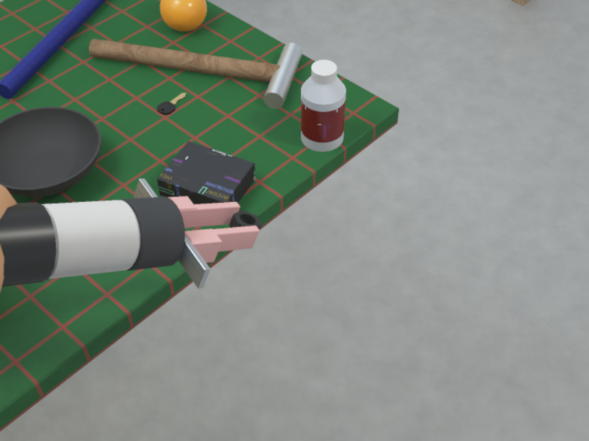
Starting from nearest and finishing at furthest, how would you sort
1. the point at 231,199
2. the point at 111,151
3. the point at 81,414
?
1. the point at 231,199
2. the point at 111,151
3. the point at 81,414

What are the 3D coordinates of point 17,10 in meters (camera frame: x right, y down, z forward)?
(-0.415, -0.314, 1.245)

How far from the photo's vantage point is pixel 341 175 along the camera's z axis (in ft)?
7.674

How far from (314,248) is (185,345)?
16.83 inches

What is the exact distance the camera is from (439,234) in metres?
2.190

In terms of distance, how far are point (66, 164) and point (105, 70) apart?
192mm

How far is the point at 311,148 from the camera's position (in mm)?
1037

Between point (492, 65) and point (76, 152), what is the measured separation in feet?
6.318

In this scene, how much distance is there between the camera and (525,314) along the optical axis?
201.4 centimetres

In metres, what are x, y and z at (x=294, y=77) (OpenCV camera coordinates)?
(0.001, -0.195, 1.135)

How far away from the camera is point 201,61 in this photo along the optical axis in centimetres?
112.2

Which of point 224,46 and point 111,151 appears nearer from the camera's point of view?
point 111,151

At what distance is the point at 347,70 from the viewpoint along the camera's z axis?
2.657 metres

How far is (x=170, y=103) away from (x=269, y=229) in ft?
3.697

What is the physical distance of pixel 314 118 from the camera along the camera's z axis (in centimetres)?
99.8

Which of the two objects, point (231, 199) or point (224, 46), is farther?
point (224, 46)

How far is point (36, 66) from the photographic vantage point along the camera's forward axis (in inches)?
44.41
